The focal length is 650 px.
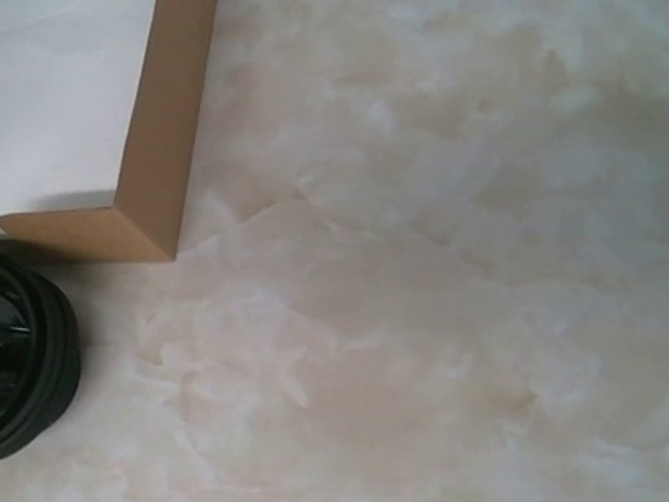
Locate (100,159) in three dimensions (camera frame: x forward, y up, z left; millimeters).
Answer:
(290, 42, 107)

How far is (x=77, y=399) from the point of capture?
0.278 metres

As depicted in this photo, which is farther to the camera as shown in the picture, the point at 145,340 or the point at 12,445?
the point at 145,340

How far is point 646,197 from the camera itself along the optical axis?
0.265 meters

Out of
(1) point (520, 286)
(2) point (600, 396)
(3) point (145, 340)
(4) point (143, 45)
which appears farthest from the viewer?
(4) point (143, 45)

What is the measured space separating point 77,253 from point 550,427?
0.705ft

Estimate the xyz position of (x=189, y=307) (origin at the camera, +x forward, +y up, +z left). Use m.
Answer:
(0.285, -0.026, 0.065)

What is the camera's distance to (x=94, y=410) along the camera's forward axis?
0.902 feet

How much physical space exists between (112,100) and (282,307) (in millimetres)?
129

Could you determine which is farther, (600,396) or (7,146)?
(7,146)

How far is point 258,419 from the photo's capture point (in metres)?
0.259

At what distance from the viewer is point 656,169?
26.9 centimetres

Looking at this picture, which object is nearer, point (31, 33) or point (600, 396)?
point (600, 396)

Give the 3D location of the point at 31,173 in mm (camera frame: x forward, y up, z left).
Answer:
(295, 37, 143)

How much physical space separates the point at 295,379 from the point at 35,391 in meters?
0.105

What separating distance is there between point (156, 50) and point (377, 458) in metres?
0.195

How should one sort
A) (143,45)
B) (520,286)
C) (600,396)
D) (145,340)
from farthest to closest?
(143,45) → (145,340) → (520,286) → (600,396)

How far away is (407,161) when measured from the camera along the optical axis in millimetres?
292

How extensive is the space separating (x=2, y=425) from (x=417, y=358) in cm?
16.5

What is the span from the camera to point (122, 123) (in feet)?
0.969

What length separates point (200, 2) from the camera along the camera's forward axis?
33.1 cm

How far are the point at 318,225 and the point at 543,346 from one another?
105mm

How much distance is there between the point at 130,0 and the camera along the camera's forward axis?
0.321m
